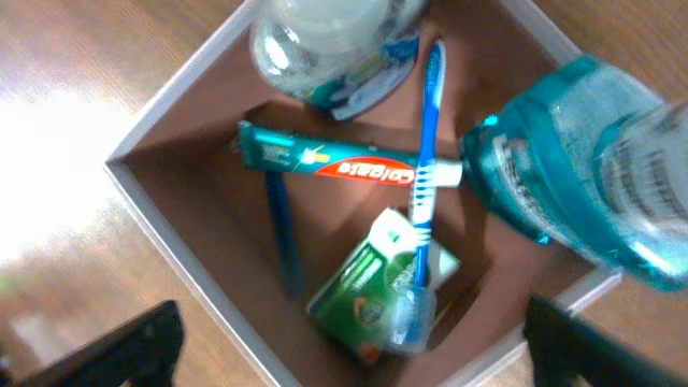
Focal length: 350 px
Relative to the jaws and in their own frame, the teal mouthwash bottle located at [582, 161] is 6.8 centimeters right, 3.9 centimeters up and 2.1 centimeters forward.
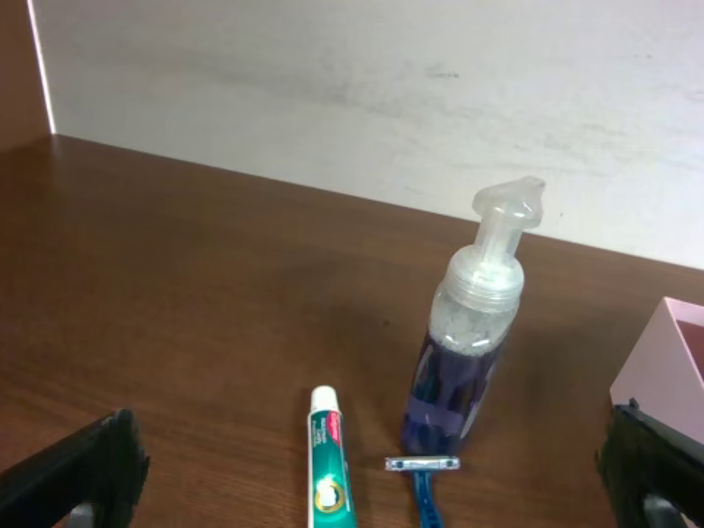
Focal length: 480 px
Relative to the jaws and in their own frame, the blue-handled razor located at [423, 484] is 2.8 centimeters right, 16.8 centimeters down and 12.4 centimeters forward.
